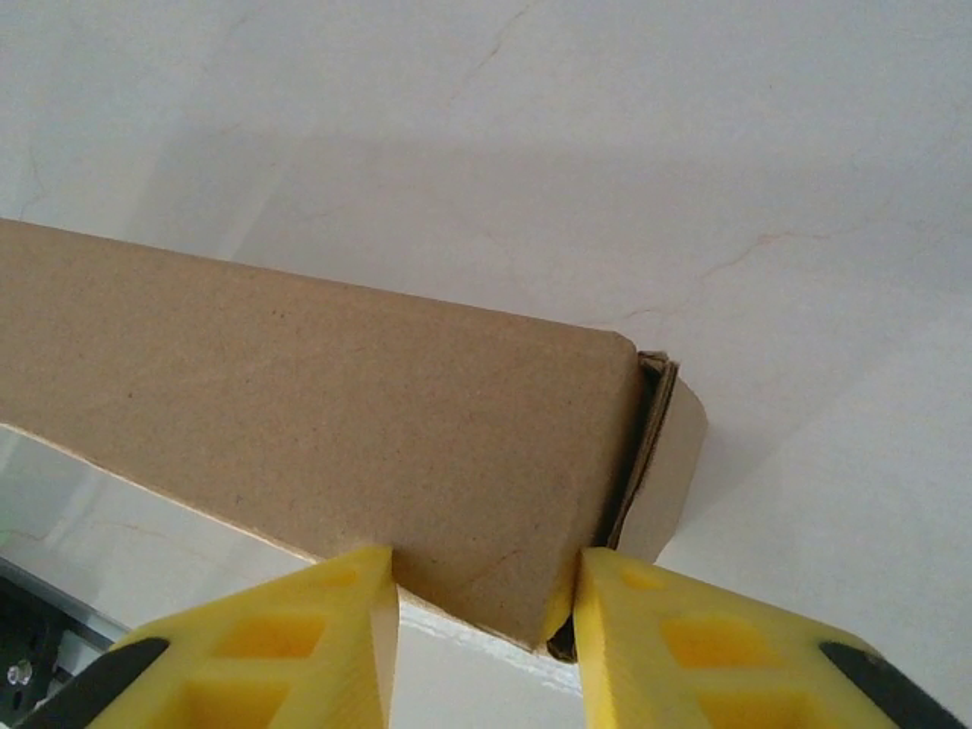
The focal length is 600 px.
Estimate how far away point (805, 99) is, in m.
0.239
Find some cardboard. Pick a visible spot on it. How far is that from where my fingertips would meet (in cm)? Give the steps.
Where the fingertips would meet: pixel (491, 577), depth ≈ 9.4 cm
Cardboard: pixel (325, 416), depth ≈ 11.8 cm
Forward = object depth − fingertip depth = 11.8 − 9.4 = 2.4 cm
Right of the fingertips ≈ -3.2 cm
Down from the fingertips ≈ -2.3 cm
Straight-line distance = √(forward² + right² + down²) = √(2.4² + (-3.2)² + (-2.3)²) = 4.6 cm
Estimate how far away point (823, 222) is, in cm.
23.0
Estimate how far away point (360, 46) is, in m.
0.333
